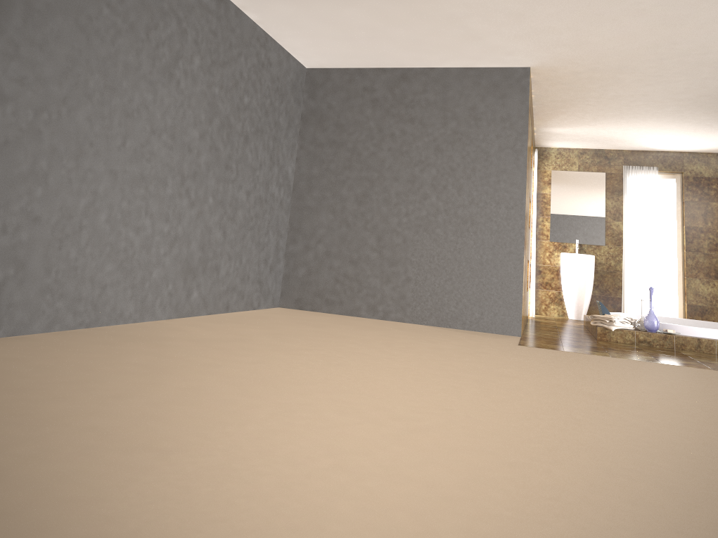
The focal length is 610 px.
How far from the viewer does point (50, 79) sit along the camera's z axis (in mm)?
3060

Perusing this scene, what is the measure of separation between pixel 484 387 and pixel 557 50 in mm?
3411

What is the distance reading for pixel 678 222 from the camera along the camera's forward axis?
8807 millimetres

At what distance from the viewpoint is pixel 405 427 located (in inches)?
85.7

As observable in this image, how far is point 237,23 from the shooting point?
15.6 feet

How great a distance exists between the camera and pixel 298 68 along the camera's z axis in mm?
6052

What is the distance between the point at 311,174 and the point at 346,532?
5.11 metres

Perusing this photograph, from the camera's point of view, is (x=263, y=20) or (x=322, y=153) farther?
(x=322, y=153)

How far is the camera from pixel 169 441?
1.79 m

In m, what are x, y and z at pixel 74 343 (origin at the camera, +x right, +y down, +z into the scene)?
(-1.39, 0.35, 3.14)

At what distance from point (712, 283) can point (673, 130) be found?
2364 mm

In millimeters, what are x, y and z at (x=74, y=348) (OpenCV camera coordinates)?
(-1334, 358, 3007)

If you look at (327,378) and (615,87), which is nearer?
(327,378)

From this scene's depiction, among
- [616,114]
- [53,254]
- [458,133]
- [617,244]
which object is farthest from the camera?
[617,244]

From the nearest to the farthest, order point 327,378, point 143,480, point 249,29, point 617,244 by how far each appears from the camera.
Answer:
point 143,480
point 327,378
point 249,29
point 617,244

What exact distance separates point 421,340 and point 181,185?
2070 mm

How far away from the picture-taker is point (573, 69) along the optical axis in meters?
5.55

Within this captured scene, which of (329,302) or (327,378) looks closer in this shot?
(327,378)

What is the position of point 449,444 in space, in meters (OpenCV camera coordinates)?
(0.28, 0.52, 2.02)

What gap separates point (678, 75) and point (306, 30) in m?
3.52

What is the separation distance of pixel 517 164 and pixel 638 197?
4.10m

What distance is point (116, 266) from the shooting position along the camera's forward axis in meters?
3.82

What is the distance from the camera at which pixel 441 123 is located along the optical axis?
5836 mm
